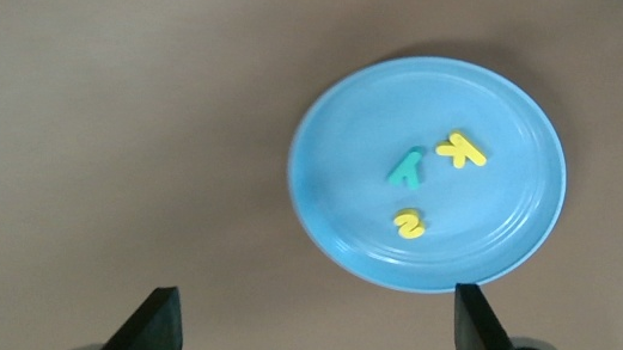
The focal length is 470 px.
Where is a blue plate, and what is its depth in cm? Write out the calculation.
Location: (482, 218)
Edge pixels: (288, 175), (565, 175)
Size in the image = 565 - 288 = 277 px
Real size ≈ 19.5 cm
Depth = focal length · real size / size in the image = 470 · 19.5 / 277 = 33.1 cm
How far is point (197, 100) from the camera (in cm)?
35.9
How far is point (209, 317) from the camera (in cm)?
45.8
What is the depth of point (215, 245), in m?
0.418
